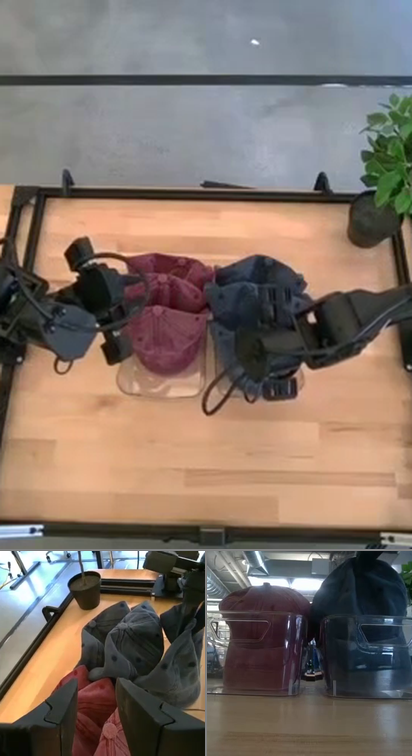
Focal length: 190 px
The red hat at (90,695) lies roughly 17cm from the fingertips.
